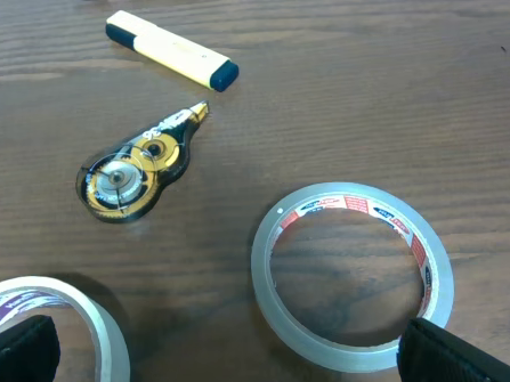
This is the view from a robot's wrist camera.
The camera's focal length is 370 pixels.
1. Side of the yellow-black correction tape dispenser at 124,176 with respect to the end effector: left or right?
For the yellow-black correction tape dispenser at 124,176, it's left.
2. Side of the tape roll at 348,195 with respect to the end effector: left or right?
For the tape roll at 348,195, it's right.
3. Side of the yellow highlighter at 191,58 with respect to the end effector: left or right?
For the yellow highlighter at 191,58, it's left.
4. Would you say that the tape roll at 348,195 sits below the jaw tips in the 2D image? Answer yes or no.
No.
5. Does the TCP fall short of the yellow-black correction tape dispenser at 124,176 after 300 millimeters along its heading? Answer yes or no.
no
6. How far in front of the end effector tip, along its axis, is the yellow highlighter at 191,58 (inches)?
Looks like 8.2 inches.
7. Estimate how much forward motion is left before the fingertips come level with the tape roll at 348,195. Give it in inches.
Still 4.4 inches.
